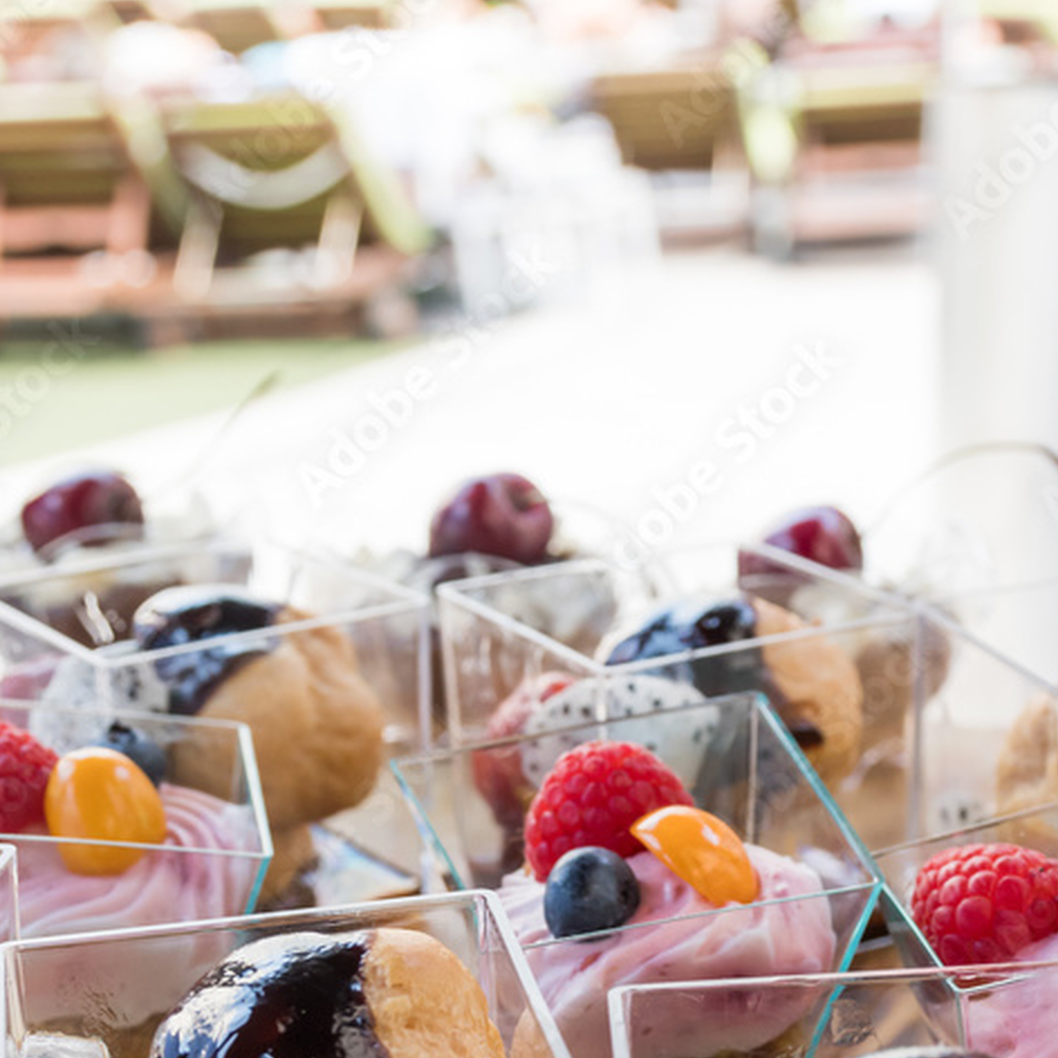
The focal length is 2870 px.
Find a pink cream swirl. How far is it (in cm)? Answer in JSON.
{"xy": [680, 953], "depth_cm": 34.0}
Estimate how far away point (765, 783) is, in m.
0.40
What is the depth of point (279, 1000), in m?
0.30
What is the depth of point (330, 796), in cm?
44.3
